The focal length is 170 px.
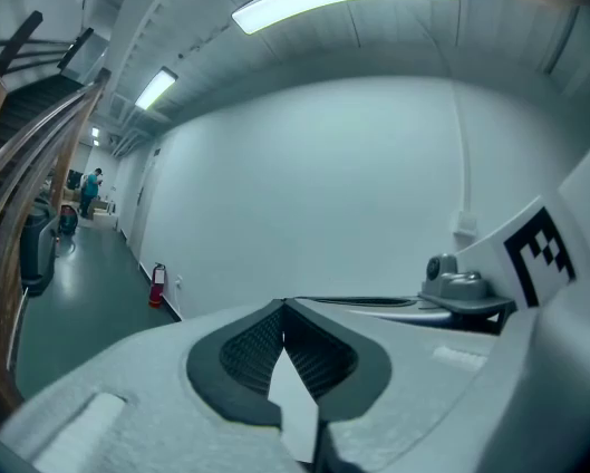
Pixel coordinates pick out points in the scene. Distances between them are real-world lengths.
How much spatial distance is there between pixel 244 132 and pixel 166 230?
52.60 inches

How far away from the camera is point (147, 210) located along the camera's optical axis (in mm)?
1936

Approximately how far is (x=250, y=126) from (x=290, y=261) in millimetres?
1083

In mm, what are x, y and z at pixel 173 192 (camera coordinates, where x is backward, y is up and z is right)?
(-1584, 470, -1365)

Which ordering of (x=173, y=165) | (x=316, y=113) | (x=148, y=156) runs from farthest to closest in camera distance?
1. (x=148, y=156)
2. (x=173, y=165)
3. (x=316, y=113)

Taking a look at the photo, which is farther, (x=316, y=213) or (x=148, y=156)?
(x=148, y=156)

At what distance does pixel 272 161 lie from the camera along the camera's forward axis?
100.2 centimetres

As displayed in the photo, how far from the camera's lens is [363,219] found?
0.745 meters

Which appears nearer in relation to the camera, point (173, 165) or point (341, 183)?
point (341, 183)

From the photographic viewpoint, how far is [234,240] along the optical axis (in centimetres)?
107.8

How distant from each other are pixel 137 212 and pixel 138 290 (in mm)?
1531

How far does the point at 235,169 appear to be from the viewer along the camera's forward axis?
1148 millimetres

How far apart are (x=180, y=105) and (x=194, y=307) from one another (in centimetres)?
293.5

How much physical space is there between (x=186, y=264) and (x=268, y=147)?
1183 mm

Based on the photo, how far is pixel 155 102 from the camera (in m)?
1.679

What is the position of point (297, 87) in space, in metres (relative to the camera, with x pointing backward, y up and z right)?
(-0.977, 1.107, 0.029)

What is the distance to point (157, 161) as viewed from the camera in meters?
2.021

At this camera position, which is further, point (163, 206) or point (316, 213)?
point (163, 206)

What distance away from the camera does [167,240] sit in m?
1.523

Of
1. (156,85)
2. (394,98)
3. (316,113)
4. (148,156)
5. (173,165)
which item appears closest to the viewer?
(394,98)

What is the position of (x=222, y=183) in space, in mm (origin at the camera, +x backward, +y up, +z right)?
(-1199, 407, -566)

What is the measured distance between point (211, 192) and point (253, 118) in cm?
69.9

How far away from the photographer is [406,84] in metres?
0.644
